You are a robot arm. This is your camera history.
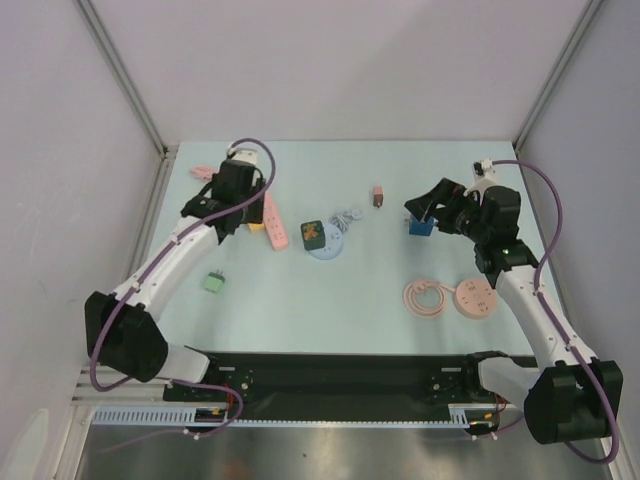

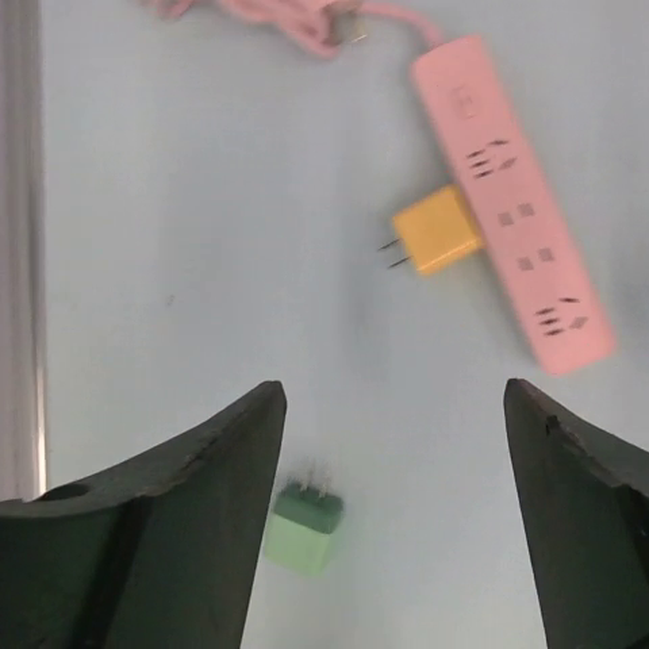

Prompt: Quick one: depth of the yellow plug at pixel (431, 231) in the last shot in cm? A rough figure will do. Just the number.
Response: 31

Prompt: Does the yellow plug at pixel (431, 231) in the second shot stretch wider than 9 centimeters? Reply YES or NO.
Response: NO

